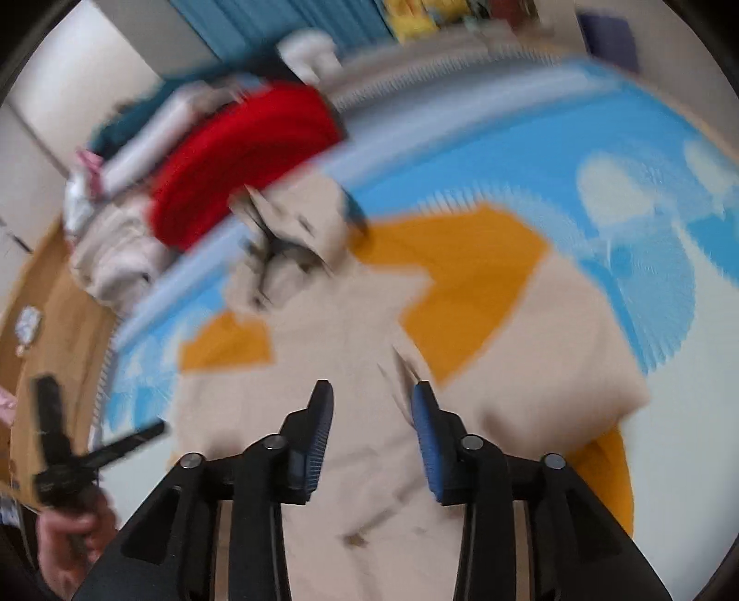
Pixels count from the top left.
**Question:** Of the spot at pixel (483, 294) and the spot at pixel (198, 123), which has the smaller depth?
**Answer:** The spot at pixel (483, 294)

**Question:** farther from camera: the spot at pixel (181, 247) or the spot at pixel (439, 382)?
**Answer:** The spot at pixel (181, 247)

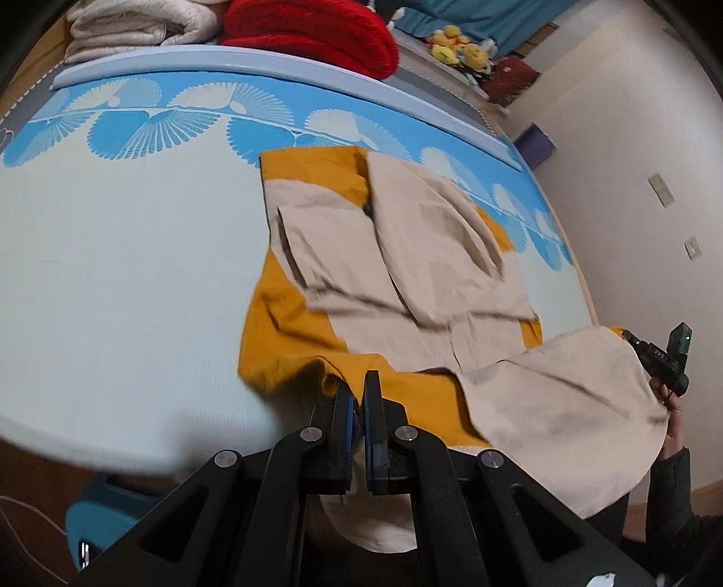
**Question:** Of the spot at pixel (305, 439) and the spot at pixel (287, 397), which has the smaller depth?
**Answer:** The spot at pixel (305, 439)

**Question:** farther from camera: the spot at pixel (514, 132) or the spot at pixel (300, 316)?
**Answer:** The spot at pixel (514, 132)

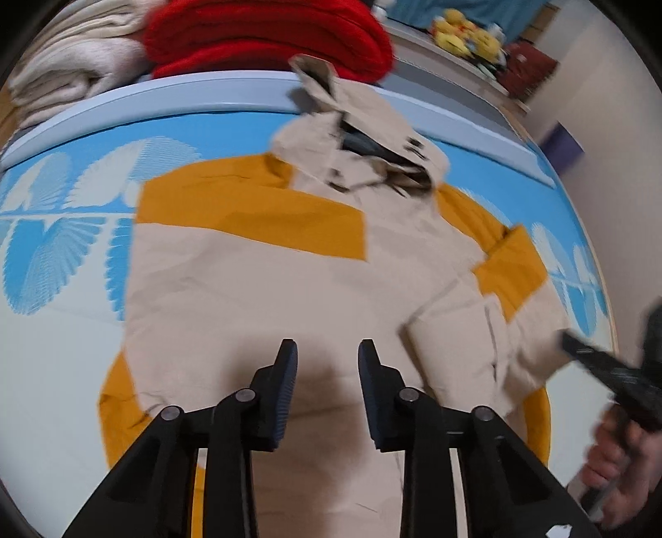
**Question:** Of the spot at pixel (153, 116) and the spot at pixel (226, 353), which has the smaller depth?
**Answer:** The spot at pixel (226, 353)

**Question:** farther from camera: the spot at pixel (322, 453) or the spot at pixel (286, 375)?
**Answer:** The spot at pixel (322, 453)

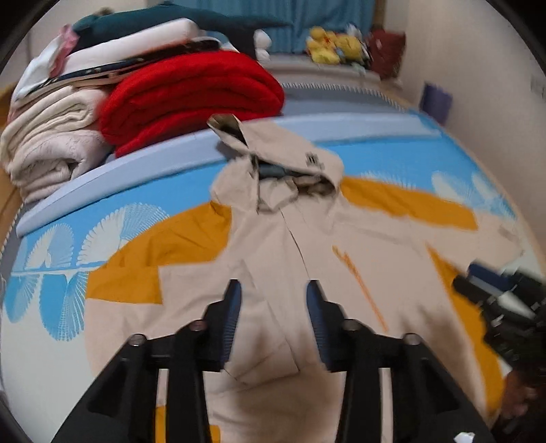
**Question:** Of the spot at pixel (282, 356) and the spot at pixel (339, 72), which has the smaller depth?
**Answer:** The spot at pixel (282, 356)

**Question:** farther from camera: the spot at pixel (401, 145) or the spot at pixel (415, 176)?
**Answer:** The spot at pixel (401, 145)

